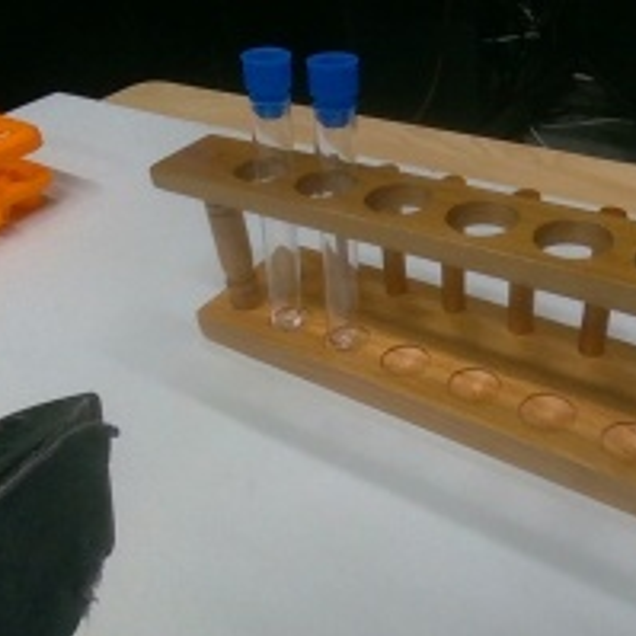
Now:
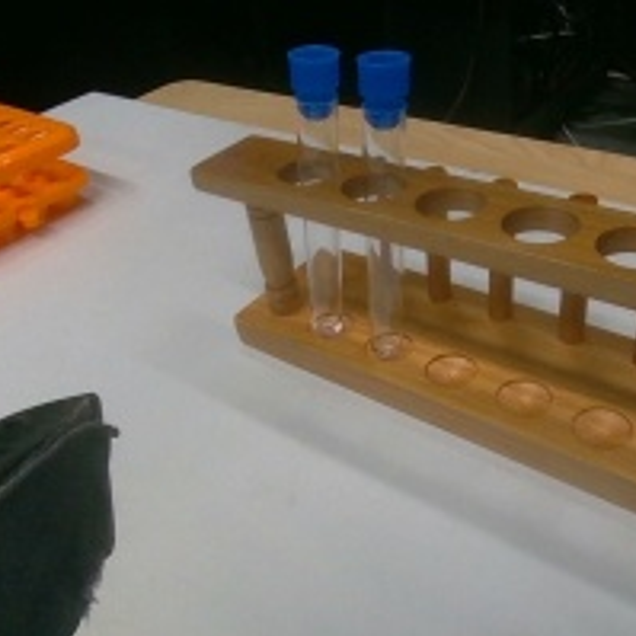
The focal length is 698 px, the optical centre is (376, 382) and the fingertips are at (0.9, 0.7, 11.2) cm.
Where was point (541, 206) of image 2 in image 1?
[484, 201]
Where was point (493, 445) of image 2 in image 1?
[445, 431]
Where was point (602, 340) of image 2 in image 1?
[549, 330]
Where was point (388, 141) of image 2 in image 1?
[339, 139]
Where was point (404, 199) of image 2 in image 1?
[354, 195]
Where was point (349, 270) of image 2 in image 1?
[308, 265]
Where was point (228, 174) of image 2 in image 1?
[186, 172]
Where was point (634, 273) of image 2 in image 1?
[567, 262]
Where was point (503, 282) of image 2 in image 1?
[455, 276]
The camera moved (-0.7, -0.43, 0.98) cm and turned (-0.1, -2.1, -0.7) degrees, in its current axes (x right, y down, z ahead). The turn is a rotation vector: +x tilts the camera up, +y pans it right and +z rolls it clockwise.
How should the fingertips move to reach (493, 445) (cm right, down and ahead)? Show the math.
Match in image 1: (445, 431)
Lens distortion: small
With the camera's turn undone = (445, 431) rotated by (0.1, 2.1, 0.7) degrees = (470, 431)
Shift in x = 470 − 493 = -23 px
Pixels from centre = 470 − 376 = 94 px
Depth = (focal length × move right − pixels from centre × move ahead) / shift = (698 × (-0.7) − 94 × 0.98) / (-23) = (-488.6 − 92.12) / (-23) = -580.72 / (-23) = 25.2 cm
Right of the camera = (x − centre x) × depth / focal length = (493 − 376) × 25.2 / 698 = 4.2 cm
Down from the camera = (y − centre y) × depth / focal length = (445 − 382) × 25.2 / 698 = 2.3 cm
From the fingertips = (right, down, depth) − fingertips = (4.2, 2.3, 25.2) − (0.9, 0.7, 11.2) = (3.3, 1.6, 14.0) cm
Between the fingers? no
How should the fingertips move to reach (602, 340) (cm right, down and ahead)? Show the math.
Match in image 1: (549, 330)
Lens distortion: small
With the camera's turn undone = (549, 330) rotated by (0.1, 2.1, 0.7) degrees = (577, 331)
Shift in x = 577 − 602 = -25 px
Pixels from centre = 577 − 376 = 201 px
Depth = (focal length × move right − pixels from centre × move ahead) / shift = (698 × (-0.7) − 201 × 0.98) / (-25) = (-488.6 − 196.98) / (-25) = -685.58 / (-25) = 27.4 cm
Right of the camera = (x − centre x) × depth / focal length = (602 − 376) × 27.4 / 698 = 8.9 cm
Down from the camera = (y − centre y) × depth / focal length = (340 − 382) × 27.4 / 698 = -1.6 cm
From the fingertips = (right, down, depth) − fingertips = (8.9, -1.6, 27.4) − (0.9, 0.7, 11.2) = (8.0, -2.3, 16.2) cm
Between the fingers? no
